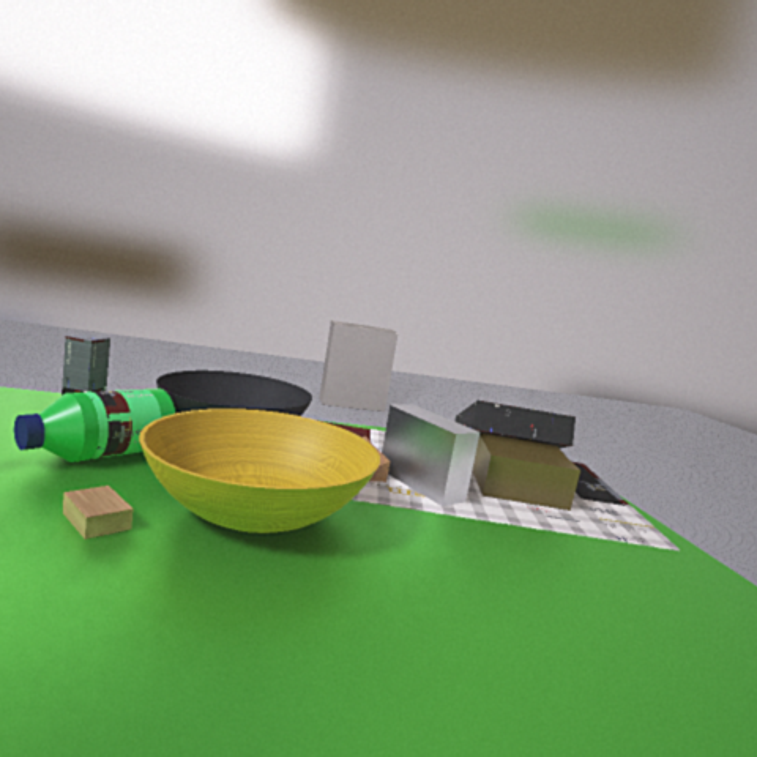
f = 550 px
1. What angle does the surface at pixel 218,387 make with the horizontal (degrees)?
58°
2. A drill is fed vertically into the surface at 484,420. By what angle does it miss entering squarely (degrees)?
69°
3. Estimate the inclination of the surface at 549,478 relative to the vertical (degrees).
0°
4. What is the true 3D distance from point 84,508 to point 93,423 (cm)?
11.7 cm
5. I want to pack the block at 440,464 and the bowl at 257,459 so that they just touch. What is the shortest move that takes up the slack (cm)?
7.5 cm
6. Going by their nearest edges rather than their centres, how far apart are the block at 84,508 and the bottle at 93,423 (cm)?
7.3 cm
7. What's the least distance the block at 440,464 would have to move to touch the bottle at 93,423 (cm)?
21.4 cm
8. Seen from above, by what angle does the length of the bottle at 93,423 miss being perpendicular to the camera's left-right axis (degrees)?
37°
